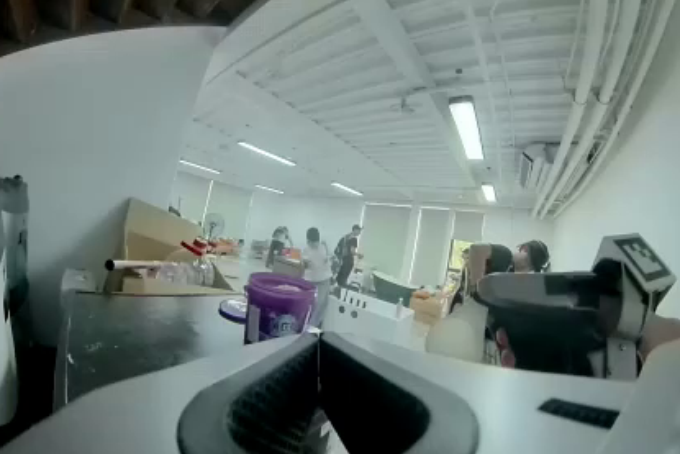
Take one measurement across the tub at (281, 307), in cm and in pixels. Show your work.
Real size ≈ 13.8 cm
Opposite edges: (248, 308), (312, 308)
Size in the image = 312 − 248 = 64 px
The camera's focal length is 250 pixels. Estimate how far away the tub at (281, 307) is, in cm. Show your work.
Depth = focal length × real size ÷ size in the image = 250 × 13.8 ÷ 64 = 53.9 cm
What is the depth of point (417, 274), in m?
4.71
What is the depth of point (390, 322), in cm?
285.0
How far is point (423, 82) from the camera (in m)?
1.70
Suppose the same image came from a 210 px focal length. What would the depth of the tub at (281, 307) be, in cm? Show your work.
Depth = focal length × real size ÷ size in the image = 210 × 13.8 ÷ 64 = 45.3 cm
